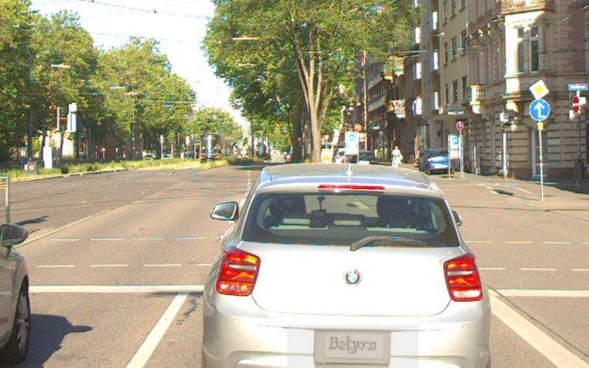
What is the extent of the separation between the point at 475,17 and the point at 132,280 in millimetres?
52133

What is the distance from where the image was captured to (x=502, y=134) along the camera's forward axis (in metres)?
54.7

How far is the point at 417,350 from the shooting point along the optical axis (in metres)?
5.84

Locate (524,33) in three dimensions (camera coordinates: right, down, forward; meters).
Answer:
(11.05, -6.87, 49.87)

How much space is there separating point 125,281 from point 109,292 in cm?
110

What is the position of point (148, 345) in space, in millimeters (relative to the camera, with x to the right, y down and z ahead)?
(-1139, 1199, 8256)

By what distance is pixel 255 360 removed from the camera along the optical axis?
19.3ft

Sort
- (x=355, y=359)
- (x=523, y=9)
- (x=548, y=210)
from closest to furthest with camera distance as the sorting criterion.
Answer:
(x=355, y=359) < (x=548, y=210) < (x=523, y=9)

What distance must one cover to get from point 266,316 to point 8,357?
2.42 m

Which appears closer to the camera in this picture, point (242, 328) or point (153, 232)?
point (242, 328)

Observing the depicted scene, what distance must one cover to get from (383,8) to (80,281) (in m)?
52.6

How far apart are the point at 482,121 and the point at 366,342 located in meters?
55.7

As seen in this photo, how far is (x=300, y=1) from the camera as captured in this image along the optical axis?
7444 centimetres

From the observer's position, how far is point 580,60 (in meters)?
49.5

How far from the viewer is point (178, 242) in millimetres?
17013

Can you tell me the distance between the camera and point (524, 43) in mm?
49922

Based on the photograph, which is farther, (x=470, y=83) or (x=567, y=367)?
(x=470, y=83)

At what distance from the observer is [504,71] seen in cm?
5417

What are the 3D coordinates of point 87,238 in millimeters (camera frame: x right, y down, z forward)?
(-3489, 885, 17864)

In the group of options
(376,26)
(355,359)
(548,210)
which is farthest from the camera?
(376,26)

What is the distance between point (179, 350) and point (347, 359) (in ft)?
6.82

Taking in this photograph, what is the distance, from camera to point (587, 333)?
29.6ft

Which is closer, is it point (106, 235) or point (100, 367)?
point (100, 367)
